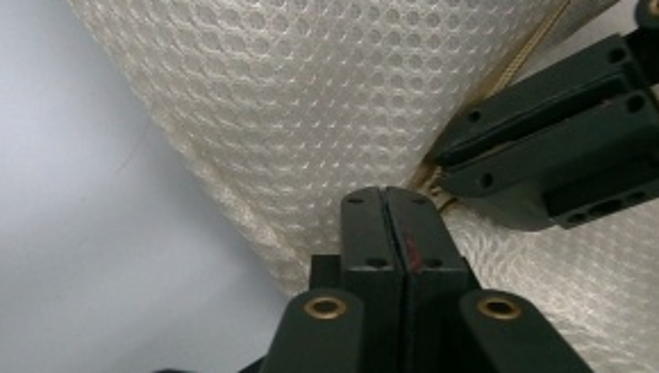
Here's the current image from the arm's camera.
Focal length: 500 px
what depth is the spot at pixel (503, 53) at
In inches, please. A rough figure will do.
4 inches
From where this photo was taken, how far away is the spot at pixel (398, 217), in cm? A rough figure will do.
8 centimeters
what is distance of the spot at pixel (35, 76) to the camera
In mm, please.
123 millimeters
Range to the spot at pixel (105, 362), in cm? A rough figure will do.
10 centimeters
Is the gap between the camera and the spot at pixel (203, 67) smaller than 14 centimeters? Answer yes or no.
yes
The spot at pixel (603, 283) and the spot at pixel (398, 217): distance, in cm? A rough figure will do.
6 centimeters
